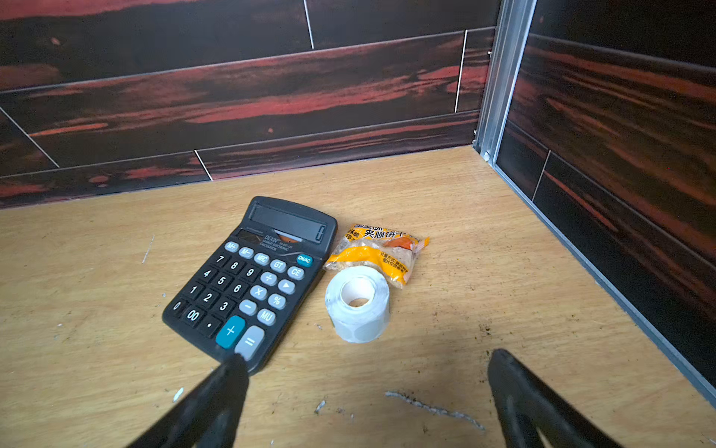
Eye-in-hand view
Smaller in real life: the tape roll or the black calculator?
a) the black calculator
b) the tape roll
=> b
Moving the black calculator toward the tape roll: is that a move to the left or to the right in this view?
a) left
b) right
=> b
